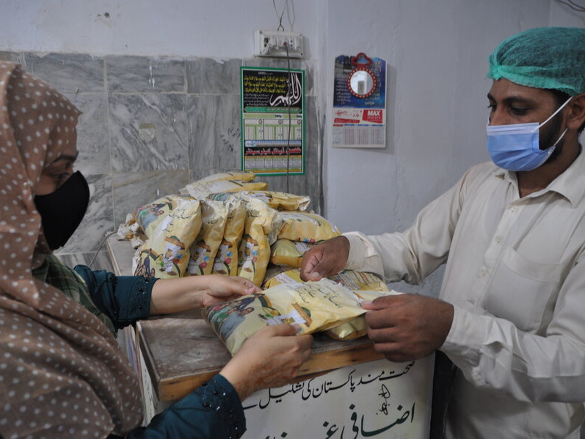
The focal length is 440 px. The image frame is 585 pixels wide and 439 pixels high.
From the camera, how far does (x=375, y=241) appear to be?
163cm

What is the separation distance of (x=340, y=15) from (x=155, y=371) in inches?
98.5

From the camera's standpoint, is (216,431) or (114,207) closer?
(216,431)

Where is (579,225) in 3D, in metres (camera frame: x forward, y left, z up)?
(1.16, -0.74, -0.01)

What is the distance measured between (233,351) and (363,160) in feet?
7.40

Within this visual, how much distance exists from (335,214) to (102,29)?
1.77m

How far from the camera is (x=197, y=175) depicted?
106 inches

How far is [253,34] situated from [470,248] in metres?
1.94

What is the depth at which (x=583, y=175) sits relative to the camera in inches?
48.1

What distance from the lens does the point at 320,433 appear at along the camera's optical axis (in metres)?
1.10

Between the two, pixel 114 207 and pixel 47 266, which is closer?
pixel 47 266

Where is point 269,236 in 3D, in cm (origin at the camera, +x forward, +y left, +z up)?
(173, 9, -6)

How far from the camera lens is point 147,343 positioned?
108 centimetres

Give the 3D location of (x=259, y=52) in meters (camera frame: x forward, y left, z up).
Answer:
(2.67, 0.20, 1.01)

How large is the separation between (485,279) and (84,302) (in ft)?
3.57

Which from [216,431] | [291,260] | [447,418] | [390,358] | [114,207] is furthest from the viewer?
[114,207]

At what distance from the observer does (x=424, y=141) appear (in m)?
3.21

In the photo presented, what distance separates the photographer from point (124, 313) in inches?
49.4

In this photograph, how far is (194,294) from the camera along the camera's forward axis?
1.31 metres

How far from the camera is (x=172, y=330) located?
1.16 meters

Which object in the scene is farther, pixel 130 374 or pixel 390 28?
pixel 390 28

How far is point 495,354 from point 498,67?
0.83 meters

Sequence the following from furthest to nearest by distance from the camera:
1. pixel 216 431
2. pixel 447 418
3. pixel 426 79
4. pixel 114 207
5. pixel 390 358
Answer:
pixel 426 79, pixel 114 207, pixel 447 418, pixel 390 358, pixel 216 431
